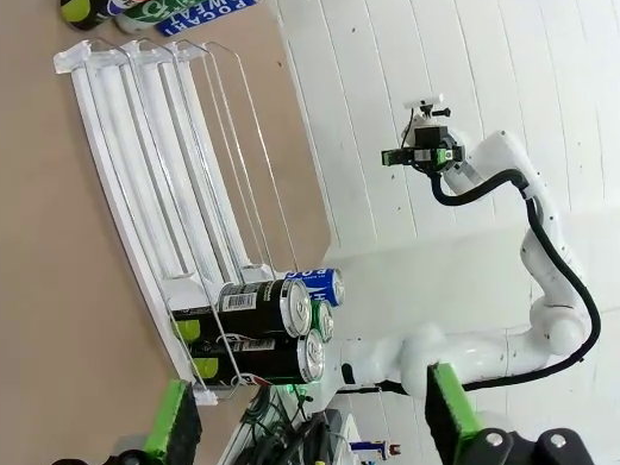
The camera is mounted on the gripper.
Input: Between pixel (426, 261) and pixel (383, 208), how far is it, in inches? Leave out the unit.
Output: 13.3
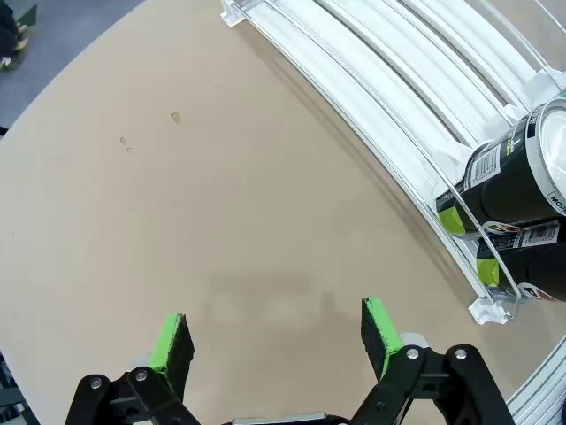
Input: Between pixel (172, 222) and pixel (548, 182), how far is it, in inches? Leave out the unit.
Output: 10.4
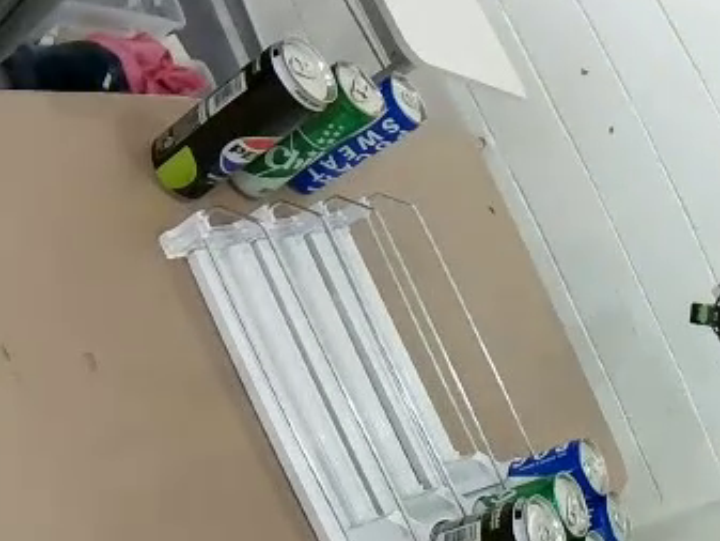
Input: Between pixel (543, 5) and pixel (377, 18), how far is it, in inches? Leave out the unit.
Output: 41.0
